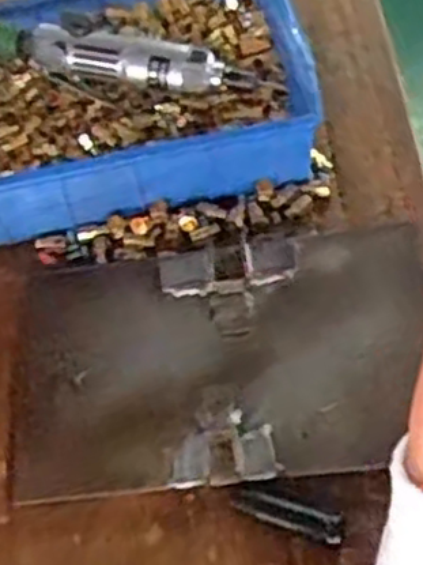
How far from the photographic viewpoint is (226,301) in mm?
651

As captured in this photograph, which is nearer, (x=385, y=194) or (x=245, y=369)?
(x=245, y=369)

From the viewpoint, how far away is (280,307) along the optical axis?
2.129ft

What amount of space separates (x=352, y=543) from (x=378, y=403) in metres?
0.09

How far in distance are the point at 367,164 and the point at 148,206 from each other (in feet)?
0.59

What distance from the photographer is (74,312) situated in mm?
668

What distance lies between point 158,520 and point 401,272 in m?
0.24

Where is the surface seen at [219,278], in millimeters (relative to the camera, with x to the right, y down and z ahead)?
(6, -4, 655)

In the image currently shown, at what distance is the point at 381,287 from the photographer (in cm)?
65.0

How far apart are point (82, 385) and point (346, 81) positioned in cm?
35.7

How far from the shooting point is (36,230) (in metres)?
0.71

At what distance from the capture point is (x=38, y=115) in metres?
0.73

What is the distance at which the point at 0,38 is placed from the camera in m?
0.71

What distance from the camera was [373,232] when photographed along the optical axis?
671 millimetres

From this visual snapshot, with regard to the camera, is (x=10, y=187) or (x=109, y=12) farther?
(x=109, y=12)

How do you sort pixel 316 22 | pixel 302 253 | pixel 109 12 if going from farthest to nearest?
pixel 316 22 → pixel 109 12 → pixel 302 253

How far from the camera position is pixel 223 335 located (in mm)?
640

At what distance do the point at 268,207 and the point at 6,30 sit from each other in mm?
255

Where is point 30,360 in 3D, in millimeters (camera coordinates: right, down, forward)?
(-129, 54, 652)

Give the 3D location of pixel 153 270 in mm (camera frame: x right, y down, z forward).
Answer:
(-44, -10, 676)

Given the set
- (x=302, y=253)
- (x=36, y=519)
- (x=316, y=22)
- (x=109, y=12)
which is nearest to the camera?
(x=36, y=519)

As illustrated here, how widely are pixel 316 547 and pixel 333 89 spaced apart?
0.39 meters

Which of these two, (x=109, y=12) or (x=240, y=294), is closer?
(x=240, y=294)
